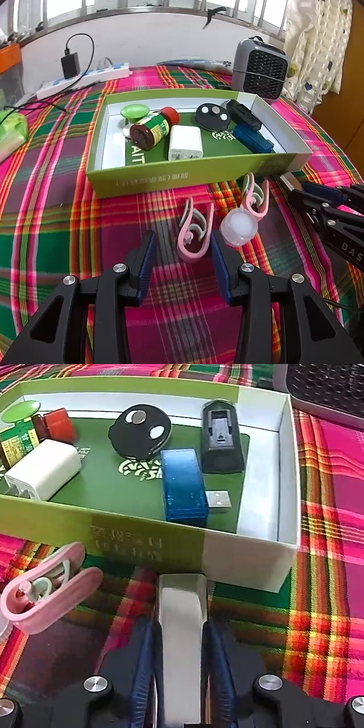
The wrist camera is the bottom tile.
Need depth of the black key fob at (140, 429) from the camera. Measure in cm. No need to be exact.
Maybe 19 cm.
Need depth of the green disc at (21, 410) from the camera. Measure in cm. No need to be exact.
Maybe 19 cm.
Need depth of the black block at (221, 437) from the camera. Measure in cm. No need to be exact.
Maybe 18 cm.
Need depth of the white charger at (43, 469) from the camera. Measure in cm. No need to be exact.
Maybe 16 cm.
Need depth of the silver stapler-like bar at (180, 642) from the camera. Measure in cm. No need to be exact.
Maybe 11 cm.
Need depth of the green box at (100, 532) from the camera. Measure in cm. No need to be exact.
Maybe 13 cm.
